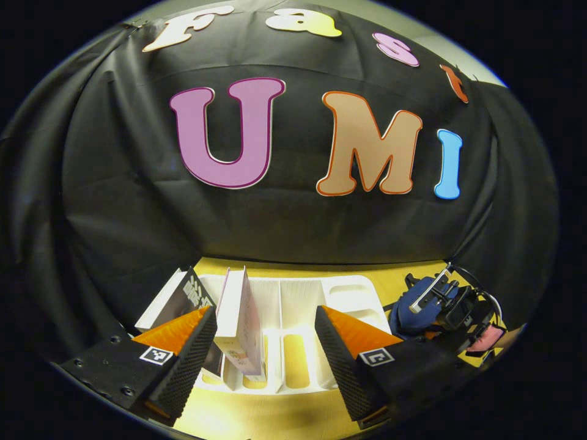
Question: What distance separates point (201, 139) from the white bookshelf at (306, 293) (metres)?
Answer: Approx. 0.459m.

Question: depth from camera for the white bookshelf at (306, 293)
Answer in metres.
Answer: Approx. 0.369m.

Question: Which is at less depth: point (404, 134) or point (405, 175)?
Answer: Point (404, 134).

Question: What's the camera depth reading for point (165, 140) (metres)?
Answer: Approx. 0.387m.

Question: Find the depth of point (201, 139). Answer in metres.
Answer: Approx. 0.392m.

